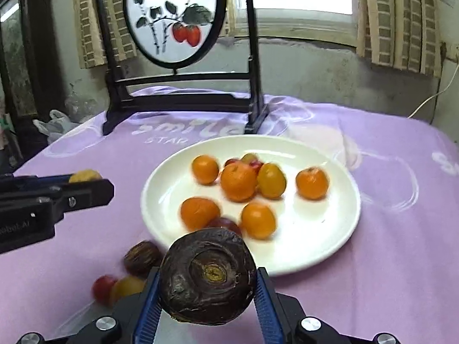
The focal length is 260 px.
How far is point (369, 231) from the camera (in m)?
0.26
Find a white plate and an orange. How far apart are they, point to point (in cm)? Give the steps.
White plate: pixel (313, 230), depth: about 27.1 cm
Orange: pixel (240, 178), depth: about 30.0 cm
Difference across the image: about 9.8 cm
Depth difference = 30.0 - 27.1 = 2.9 cm
Distance = sqrt(difference across the image^2 + depth difference^2) = sqrt(9.8^2 + 2.9^2) = 10.2 cm
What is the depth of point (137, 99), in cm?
57.4
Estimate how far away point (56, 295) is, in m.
0.24
